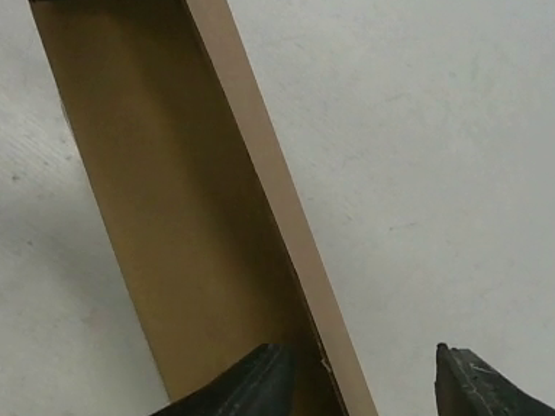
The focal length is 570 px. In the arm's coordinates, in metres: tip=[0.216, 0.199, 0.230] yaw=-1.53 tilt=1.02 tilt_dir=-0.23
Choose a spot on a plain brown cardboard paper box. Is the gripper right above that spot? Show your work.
Plain brown cardboard paper box: at (187, 171)
Going straight down, the gripper lands at: (295, 317)
Gap right in the image ≈ -0.036 m
Gap up in the image ≈ 0.049 m
Image right, in the arm's axes = (cos(yaw), sin(yaw)) = (cos(-1.53), sin(-1.53)) = (0.041, -0.999)
Image up, in the arm's axes = (-sin(yaw), cos(yaw)) = (0.999, 0.041)
Move = gap right · image right + gap up · image up = -0.036 · (0.041, -0.999) + 0.049 · (0.999, 0.041) = (0.047, 0.038) m
Target = tip + move = (0.216, 0.199) + (0.047, 0.038) = (0.263, 0.237) m
Length of the move = √(0.047² + 0.038²) = 0.060 m
Lined up (within 0.02 m)? 0.060 ≥ 0.02, so no
